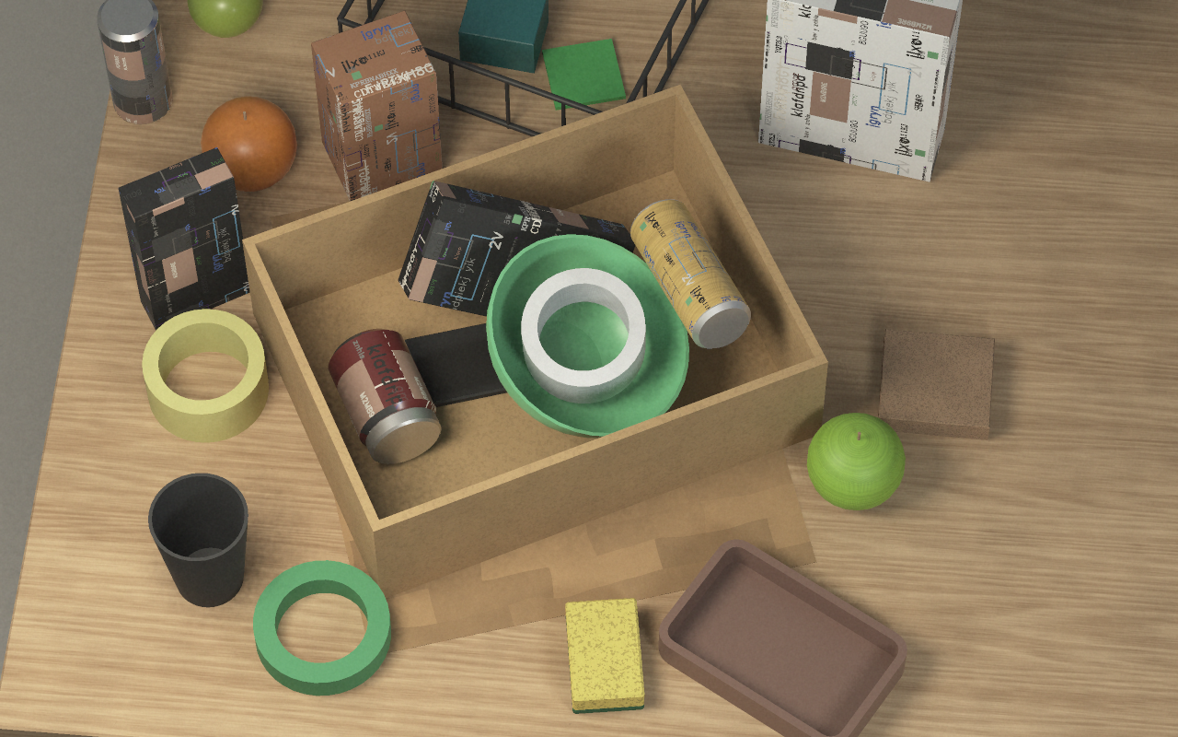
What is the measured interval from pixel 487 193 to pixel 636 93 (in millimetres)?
193

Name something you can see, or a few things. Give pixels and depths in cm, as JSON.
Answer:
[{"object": "box", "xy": [185, 237], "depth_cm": 317.5}, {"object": "bowl", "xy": [586, 337], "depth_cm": 321.2}]

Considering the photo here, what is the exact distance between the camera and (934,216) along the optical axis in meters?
3.332

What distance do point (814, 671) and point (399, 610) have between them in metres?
0.345

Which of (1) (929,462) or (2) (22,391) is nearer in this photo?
(1) (929,462)

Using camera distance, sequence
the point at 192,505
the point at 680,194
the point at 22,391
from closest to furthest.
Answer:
1. the point at 192,505
2. the point at 680,194
3. the point at 22,391

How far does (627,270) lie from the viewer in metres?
3.198

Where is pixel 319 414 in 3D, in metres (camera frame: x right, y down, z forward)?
(-0.219, 0.037, 3.097)

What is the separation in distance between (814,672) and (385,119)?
23.71 inches

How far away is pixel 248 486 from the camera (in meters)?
3.196

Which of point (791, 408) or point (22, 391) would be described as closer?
point (791, 408)

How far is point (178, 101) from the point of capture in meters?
3.395

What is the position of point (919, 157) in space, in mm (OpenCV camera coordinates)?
(289, -184, 3320)

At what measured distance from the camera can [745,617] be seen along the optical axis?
3129 mm

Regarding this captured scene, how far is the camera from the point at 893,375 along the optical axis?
3223 mm

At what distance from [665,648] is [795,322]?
29.0 centimetres

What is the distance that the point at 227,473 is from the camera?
3.203m

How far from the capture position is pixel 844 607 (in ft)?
10.180
